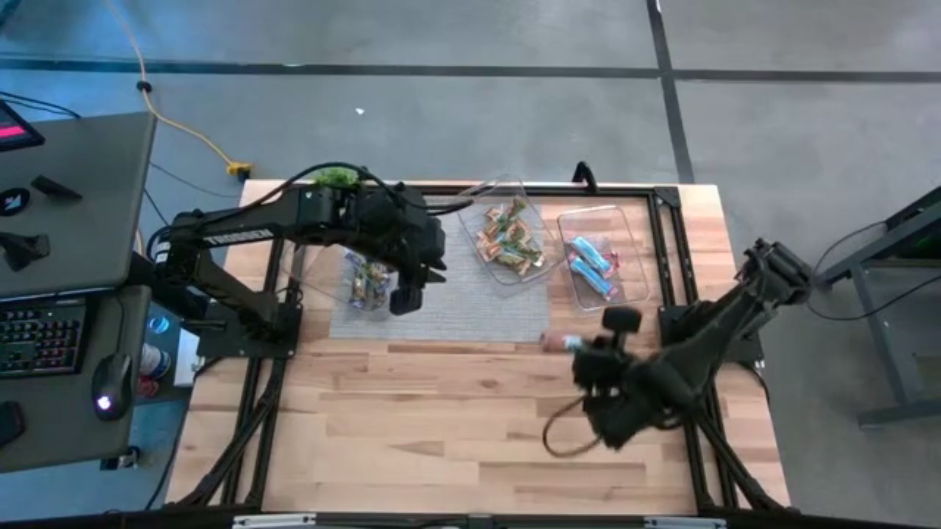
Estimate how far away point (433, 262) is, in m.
0.78
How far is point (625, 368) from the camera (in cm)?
70.9
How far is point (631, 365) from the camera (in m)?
0.71
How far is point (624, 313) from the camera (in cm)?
74.4
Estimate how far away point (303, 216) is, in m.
0.59
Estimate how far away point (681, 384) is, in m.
0.60
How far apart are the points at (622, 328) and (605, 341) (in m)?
0.04
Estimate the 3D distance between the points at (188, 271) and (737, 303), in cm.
75.2
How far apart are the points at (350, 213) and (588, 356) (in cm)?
40.9
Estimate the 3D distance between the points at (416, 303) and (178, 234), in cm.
32.8
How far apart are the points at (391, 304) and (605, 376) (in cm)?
34.5
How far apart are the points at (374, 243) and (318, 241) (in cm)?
7.9
